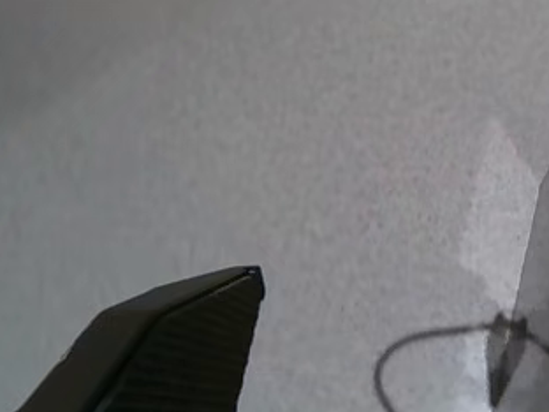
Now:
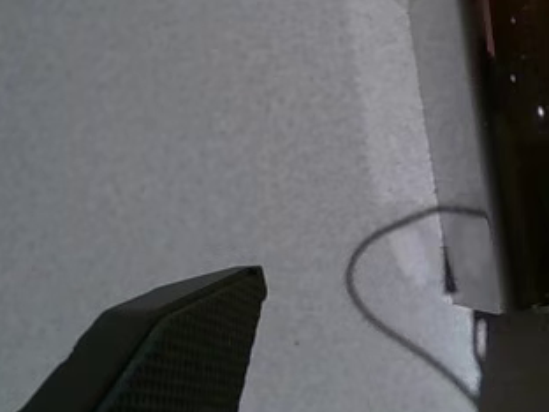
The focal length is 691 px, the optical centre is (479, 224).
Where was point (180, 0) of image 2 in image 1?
[327, 95]
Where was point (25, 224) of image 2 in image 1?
[95, 248]
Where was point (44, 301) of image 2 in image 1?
[77, 330]
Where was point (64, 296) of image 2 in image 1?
hidden
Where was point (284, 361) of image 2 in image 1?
out of view
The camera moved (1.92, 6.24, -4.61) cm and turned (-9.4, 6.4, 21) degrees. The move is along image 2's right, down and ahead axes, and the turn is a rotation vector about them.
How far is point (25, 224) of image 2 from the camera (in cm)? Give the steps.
Match in image 1: (95, 248)
Lens distortion: too large to triangulate
Depth by eye ≈ 63.8 cm
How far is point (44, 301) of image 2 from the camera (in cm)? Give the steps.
Match in image 1: (77, 330)
Lens distortion: too large to triangulate
Depth by eye ≈ 63.2 cm
